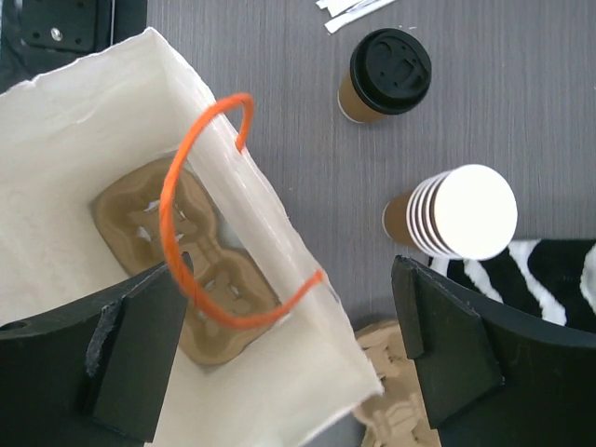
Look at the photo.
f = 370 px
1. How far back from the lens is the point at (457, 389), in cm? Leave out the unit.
9.3
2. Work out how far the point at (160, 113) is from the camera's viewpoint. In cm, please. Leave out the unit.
25.0
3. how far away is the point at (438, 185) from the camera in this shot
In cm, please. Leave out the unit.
33.8
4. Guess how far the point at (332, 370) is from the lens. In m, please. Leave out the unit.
0.214
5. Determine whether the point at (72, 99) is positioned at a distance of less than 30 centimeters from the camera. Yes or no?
Yes.
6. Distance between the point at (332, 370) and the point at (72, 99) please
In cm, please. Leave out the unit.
20.1
